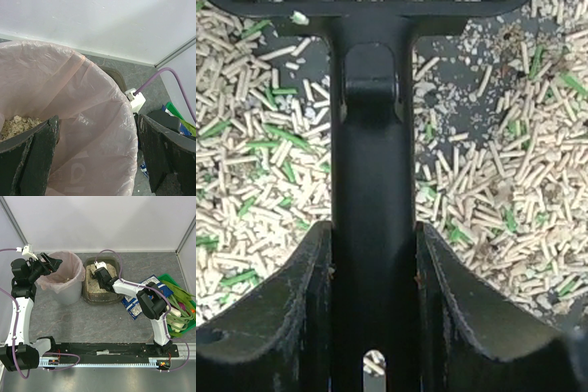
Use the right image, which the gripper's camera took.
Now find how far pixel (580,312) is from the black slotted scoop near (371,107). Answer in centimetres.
Straight line: 11.7 centimetres.
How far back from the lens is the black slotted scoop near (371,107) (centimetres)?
Depth: 13.4 centimetres.
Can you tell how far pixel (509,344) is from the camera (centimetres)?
Approximately 7.3 centimetres.
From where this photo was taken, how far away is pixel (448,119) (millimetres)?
It's about 183 millimetres away.
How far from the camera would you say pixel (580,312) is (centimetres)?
Its depth is about 19.6 centimetres.
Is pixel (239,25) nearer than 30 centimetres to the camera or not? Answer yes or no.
yes
